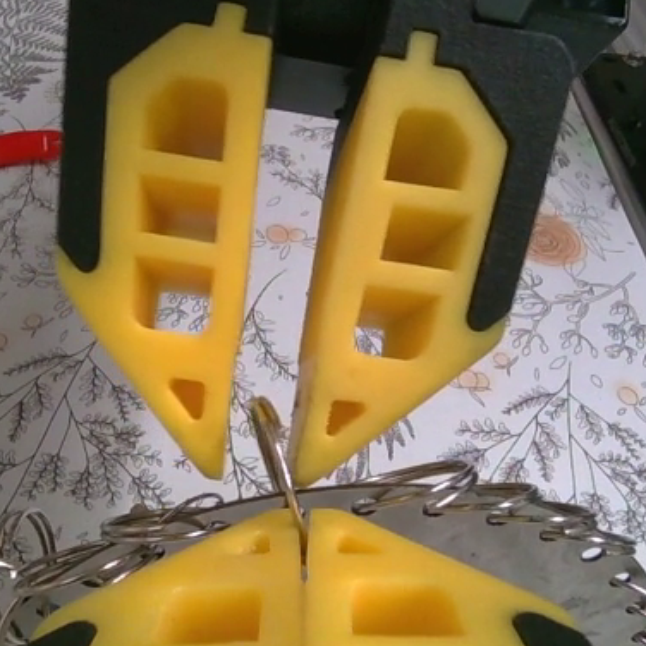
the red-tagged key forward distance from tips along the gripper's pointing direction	27.7 cm
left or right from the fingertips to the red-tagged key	left
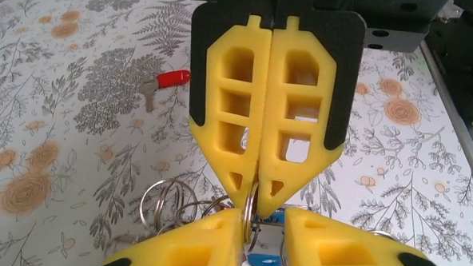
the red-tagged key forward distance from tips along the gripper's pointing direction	29.8 cm
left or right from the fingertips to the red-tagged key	left
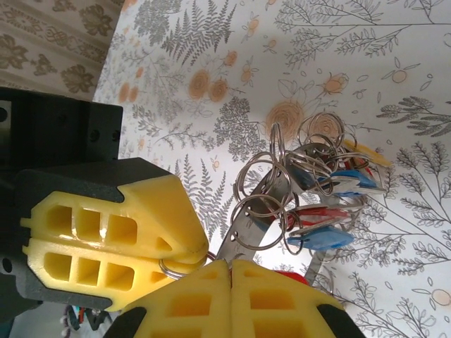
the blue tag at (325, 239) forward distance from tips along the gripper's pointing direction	5.2 cm
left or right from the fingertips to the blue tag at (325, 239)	right
